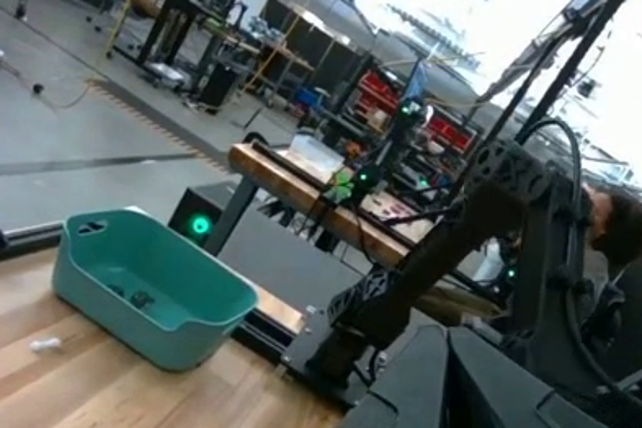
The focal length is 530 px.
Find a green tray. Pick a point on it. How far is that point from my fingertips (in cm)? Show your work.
Where the fingertips would meet: at (450, 354), depth ≈ 11.0 cm
Green tray: at (139, 280), depth ≈ 66.8 cm
Ahead = object depth - fingertip depth = 66.8 - 11.0 = 55.8 cm
Right of the fingertips ≈ -34.3 cm
Down from the fingertips ≈ 0.3 cm
Total distance = √(ahead² + right² + down²) = √(55.8² + (-34.3)² + 0.3²) = 65.5 cm
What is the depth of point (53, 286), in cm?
56.1
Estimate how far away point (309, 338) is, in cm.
75.6
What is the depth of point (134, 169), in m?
3.38
